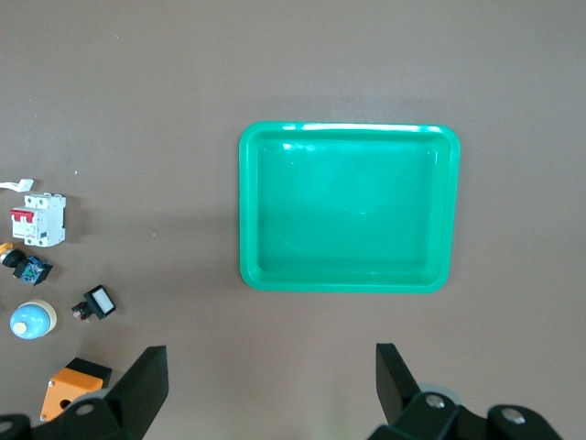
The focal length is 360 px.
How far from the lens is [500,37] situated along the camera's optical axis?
1.727ft

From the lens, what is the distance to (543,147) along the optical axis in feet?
1.814

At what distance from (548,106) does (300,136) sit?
1.264 feet

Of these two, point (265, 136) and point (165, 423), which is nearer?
point (265, 136)

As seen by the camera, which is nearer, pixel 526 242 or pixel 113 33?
pixel 113 33

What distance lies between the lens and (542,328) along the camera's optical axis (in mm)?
605

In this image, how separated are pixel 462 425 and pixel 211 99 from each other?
0.544m

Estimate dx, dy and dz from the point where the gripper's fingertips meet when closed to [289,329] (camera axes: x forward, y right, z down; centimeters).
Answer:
(44.8, 0.1, 12.7)

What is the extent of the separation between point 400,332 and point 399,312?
1.47 inches

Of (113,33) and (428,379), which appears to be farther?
(428,379)

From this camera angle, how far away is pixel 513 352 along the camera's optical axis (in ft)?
2.012

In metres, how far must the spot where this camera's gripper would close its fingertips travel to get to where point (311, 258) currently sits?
0.427

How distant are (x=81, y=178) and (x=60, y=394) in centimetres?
34.9

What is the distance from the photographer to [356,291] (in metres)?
0.570

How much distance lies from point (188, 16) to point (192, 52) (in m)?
0.051

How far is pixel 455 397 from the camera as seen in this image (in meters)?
0.630

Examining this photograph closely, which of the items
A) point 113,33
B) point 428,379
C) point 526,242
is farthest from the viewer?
point 428,379

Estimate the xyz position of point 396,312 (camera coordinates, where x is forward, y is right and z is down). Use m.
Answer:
(0.603, 0.172, 0.155)

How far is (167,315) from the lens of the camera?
0.612 metres

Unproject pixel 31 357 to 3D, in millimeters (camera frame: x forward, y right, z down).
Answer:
(630, -473, 245)

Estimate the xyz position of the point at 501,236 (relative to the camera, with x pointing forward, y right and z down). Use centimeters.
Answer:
(57.8, 33.9, 2.4)

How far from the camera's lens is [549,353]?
24.12 inches

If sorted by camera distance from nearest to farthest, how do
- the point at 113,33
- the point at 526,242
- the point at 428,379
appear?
the point at 113,33, the point at 526,242, the point at 428,379

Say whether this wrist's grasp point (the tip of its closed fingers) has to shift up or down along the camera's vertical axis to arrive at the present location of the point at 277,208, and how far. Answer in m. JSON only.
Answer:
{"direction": "up", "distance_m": 0.081}

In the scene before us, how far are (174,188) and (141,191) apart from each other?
2.16 inches

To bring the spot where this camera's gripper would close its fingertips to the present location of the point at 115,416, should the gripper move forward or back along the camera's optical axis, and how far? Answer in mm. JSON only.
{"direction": "back", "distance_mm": 55}

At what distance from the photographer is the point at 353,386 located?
2.062 ft
